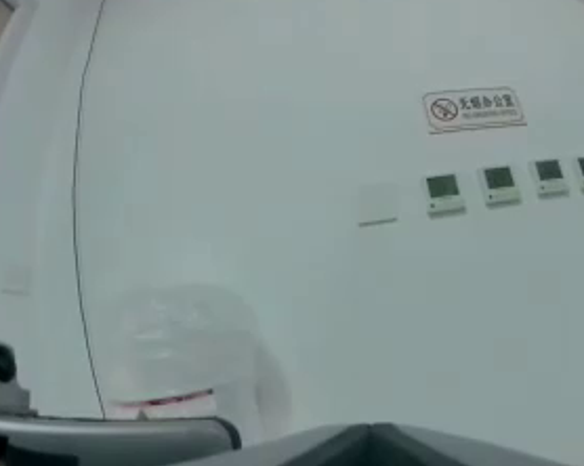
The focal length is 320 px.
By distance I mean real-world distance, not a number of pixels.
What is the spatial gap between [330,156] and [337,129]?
2.88 inches

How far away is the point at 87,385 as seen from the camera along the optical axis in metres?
0.713

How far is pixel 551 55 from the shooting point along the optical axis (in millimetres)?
649

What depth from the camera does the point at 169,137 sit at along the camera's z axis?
839 millimetres

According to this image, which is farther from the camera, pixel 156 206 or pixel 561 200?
pixel 156 206

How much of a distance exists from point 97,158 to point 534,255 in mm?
1167

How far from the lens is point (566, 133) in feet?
1.921

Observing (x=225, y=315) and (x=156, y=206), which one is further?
(x=156, y=206)

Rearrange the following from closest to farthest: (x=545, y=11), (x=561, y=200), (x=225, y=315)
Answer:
(x=225, y=315) < (x=561, y=200) < (x=545, y=11)

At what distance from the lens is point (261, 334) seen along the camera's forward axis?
2.116 ft

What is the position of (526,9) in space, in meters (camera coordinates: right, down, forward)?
(0.668, -0.728, 0.708)

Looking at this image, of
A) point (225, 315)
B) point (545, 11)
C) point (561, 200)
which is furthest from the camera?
point (545, 11)

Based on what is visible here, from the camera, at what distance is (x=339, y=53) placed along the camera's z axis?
78.6 cm

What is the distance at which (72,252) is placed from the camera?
83.1 centimetres

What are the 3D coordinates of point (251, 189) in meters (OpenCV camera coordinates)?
(-0.094, -0.098, 0.736)

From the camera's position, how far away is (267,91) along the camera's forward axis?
80.1cm

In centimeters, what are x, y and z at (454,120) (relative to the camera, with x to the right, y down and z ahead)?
(37.0, -27.6, 66.3)

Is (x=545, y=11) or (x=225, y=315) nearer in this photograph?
(x=225, y=315)

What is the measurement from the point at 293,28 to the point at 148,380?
920mm

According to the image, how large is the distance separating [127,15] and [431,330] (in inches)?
57.49

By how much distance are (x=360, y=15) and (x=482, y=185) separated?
603 millimetres

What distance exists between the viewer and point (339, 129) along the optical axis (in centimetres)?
72.4

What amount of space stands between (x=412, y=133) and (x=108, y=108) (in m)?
0.900
